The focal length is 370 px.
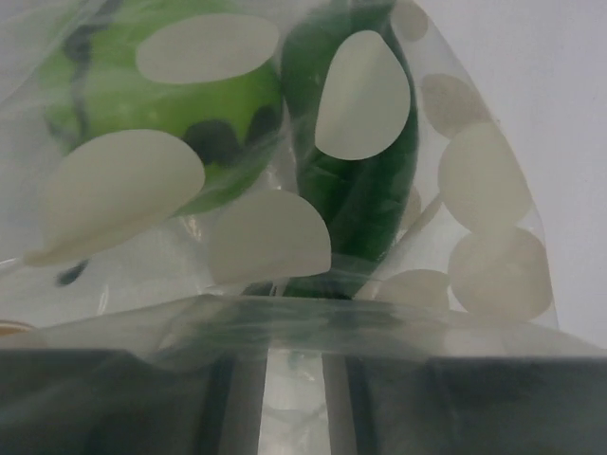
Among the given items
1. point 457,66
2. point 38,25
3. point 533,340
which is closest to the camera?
point 38,25

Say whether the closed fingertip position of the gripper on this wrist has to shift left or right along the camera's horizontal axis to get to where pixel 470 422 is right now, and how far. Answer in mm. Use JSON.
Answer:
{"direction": "right", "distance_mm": 18}

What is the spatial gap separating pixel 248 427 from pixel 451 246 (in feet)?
0.587

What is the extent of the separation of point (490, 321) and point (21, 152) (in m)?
0.275

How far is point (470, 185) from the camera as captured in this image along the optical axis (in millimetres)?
219

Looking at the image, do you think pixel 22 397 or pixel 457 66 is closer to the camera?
pixel 22 397

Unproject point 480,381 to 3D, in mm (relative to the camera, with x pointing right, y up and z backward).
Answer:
(16, -13, -33)

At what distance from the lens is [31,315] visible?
0.184 metres

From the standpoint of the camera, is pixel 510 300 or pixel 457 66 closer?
pixel 457 66

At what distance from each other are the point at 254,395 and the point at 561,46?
0.810 feet

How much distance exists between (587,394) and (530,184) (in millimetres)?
234

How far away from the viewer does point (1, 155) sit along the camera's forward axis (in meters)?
0.166

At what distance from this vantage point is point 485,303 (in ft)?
0.770

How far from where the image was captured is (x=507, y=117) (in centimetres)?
21.5

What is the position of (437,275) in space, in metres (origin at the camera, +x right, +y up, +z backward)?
(0.082, -0.027, -0.225)

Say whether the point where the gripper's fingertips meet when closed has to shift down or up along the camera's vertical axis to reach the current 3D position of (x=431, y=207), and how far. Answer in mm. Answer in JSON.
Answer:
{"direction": "up", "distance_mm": 34}

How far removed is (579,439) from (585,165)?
0.266 metres

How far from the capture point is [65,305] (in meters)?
0.187

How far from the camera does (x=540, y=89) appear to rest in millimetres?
215

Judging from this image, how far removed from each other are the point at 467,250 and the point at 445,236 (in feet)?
0.059

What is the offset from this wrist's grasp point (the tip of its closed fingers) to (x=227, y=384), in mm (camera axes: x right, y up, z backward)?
(-9, -5, 89)

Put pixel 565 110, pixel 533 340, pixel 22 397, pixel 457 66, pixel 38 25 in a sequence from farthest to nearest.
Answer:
pixel 533 340 → pixel 565 110 → pixel 457 66 → pixel 38 25 → pixel 22 397

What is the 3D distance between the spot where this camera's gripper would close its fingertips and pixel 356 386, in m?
0.092

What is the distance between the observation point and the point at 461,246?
0.227 metres

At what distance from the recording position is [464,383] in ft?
0.107

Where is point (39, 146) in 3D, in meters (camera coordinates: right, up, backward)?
(-0.121, 0.039, -0.168)

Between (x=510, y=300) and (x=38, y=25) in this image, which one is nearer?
(x=38, y=25)
